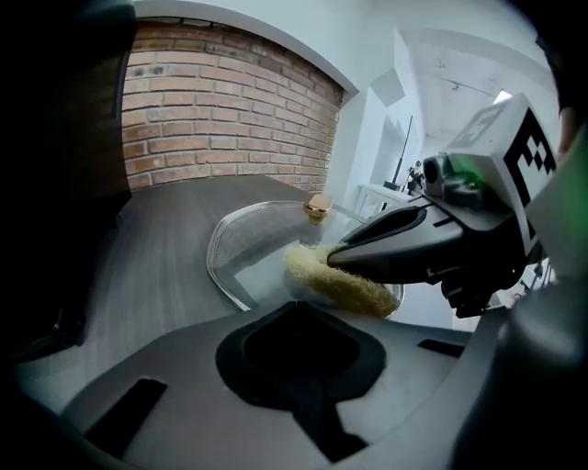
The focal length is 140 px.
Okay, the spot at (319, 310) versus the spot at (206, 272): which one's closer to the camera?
spot at (319, 310)
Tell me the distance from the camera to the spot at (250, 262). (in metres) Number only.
0.166
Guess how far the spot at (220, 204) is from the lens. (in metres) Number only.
0.306
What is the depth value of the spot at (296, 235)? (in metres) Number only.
0.233
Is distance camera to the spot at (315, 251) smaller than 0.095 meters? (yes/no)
No
